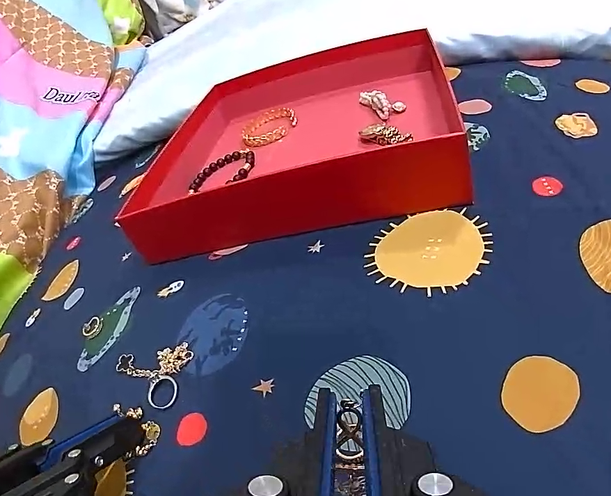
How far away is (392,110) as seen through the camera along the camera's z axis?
0.364 metres

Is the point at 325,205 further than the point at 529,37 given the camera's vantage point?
No

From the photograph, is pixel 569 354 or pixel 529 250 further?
pixel 529 250

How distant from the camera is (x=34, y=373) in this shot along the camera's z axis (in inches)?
11.22

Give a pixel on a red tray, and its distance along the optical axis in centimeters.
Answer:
(306, 197), 25.8 centimeters

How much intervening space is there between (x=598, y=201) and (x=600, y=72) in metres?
0.221

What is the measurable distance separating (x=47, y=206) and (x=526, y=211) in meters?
0.508

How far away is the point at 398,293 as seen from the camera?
21.5 cm

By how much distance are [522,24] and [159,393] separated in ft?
1.556

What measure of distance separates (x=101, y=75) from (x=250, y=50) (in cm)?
29.9

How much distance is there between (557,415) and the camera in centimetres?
14.0

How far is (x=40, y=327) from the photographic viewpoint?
329 millimetres

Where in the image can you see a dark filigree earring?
(348, 430)

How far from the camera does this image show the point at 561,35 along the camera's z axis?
0.354 metres

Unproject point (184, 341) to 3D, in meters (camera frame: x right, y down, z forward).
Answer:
(-0.074, 0.054, 0.248)

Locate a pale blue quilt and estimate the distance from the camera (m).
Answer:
(487, 17), 0.419 m

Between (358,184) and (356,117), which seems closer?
(358,184)

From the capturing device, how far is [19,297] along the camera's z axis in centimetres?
40.3

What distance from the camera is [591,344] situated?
155 mm

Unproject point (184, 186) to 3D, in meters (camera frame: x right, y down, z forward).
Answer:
(-0.110, -0.057, 0.377)
